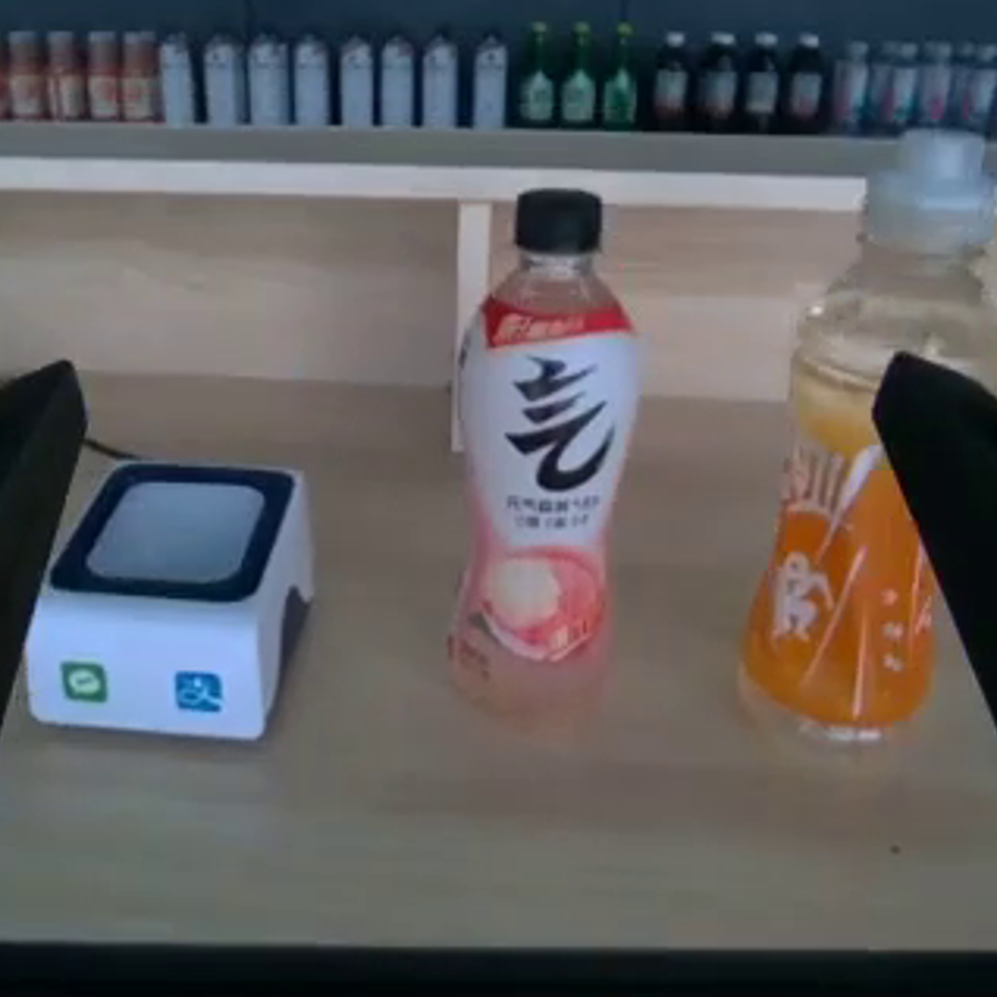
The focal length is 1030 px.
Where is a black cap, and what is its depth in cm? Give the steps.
Position in the image: (559, 214)
Edges: (515, 221), (600, 221)
Span in the image = 600 − 515 = 85 px
Real span ≈ 2.7 cm
Distance = focal length × real span ÷ span in the image = 1030 × 2.7 ÷ 85 = 32.7 cm
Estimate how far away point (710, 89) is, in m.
1.93
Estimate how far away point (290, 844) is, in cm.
35.9
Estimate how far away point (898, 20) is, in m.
2.02
